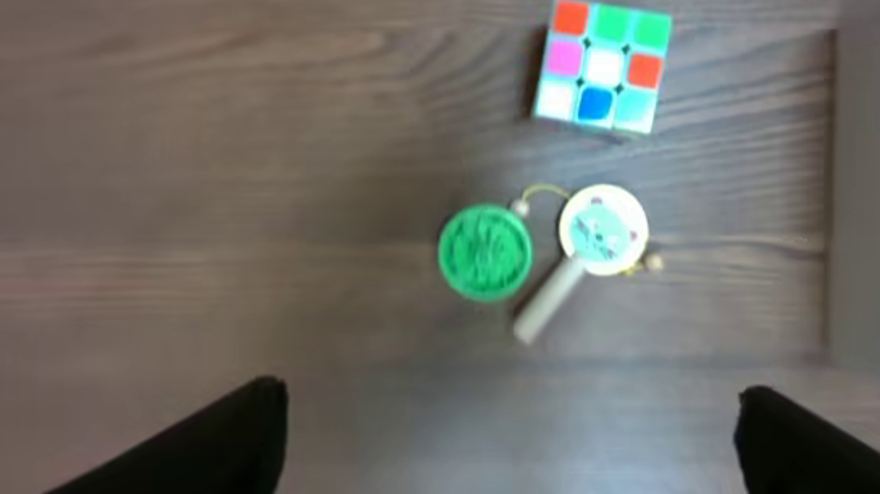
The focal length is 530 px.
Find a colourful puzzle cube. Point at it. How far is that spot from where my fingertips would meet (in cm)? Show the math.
Where the fingertips would meet: at (511, 403), depth ≈ 9.5 cm
Colourful puzzle cube: at (607, 39), depth ≈ 24.1 cm
Forward = object depth - fingertip depth = 24.1 - 9.5 = 14.6 cm
Right of the fingertips ≈ 4.3 cm
Down from the fingertips ≈ -11.6 cm
Distance = √(forward² + right² + down²) = √(14.6² + 4.3² + (-11.6)²) = 19.1 cm
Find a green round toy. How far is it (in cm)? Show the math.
Location: (486, 241)
Edge pixels: (485, 204), (485, 301)
Size in the image = 301 - 204 = 97 px
Real size ≈ 5.4 cm
Depth = focal length · real size / size in the image = 530 · 5.4 / 97 = 29.5 cm
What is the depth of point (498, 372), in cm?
31.5
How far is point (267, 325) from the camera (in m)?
0.314
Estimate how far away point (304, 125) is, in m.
0.302
